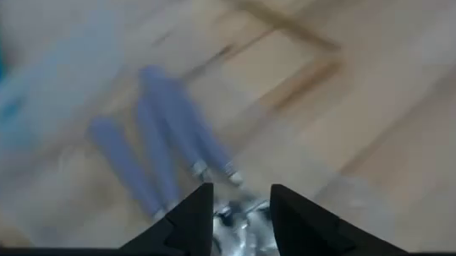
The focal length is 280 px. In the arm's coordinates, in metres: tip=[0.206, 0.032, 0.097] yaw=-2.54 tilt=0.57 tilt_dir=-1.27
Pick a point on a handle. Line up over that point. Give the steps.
Handle: at (105, 131)
Going straight down, the gripper lands at: (207, 202)
Gap right in the picture ≈ -0.080 m
Gap up in the picture ≈ 0.054 m
Picture right, in the arm's axes = (cos(yaw), sin(yaw)) = (cos(-2.54), sin(-2.54)) = (-0.824, -0.566)
Picture up, in the arm's axes = (-sin(yaw), cos(yaw)) = (0.566, -0.824)
Move = gap right · picture right + gap up · picture up = -0.080 · (-0.824, -0.566) + 0.054 · (0.566, -0.824) = (0.096, 0.001) m
Target = tip + move = (0.206, 0.032) + (0.096, 0.001) = (0.302, 0.033) m
Length of the move = √(0.096² + 0.001²) = 0.096 m
Lined up to begin with (within 0.02 m)? 0.096 ≥ 0.02, so no
